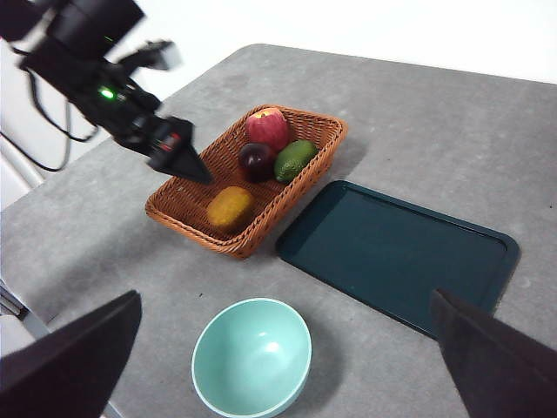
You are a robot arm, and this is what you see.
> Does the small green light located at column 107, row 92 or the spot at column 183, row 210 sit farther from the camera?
spot at column 183, row 210
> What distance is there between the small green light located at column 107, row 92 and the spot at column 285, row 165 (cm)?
25.6
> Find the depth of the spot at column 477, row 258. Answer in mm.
462
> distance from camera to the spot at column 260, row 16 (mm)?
968
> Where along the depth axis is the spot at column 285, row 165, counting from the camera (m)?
0.573
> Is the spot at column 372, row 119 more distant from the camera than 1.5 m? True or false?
false
